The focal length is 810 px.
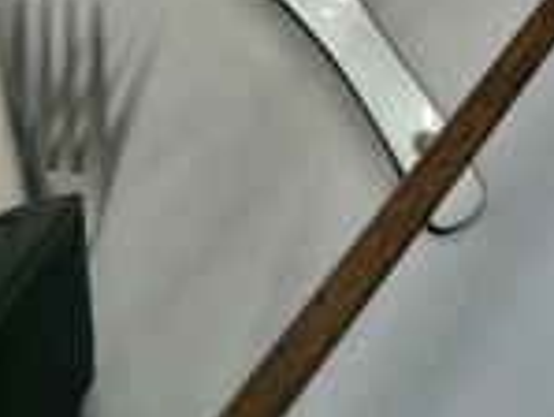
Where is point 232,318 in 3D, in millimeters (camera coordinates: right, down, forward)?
(-10, 24, 181)

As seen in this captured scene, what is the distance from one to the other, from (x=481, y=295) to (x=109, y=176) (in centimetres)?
9.0

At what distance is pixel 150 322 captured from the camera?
0.592 feet

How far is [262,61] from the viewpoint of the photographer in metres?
0.196

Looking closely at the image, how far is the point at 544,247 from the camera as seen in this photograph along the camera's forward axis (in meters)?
0.188

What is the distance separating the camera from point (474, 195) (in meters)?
0.188

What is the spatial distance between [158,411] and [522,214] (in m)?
0.095

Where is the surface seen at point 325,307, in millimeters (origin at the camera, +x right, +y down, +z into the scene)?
(7, 13, 108)

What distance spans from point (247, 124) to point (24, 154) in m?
0.052

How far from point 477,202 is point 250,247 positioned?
54 millimetres

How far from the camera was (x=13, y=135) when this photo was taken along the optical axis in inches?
6.95

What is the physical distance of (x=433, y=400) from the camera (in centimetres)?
17.9

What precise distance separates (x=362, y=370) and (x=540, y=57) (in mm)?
82

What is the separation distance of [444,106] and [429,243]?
1.35 inches

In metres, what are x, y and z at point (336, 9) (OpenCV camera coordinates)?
(0.014, -0.048, 0.193)

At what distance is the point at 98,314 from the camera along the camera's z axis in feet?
0.592

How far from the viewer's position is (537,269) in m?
0.186

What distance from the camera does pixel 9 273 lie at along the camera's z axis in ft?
0.262
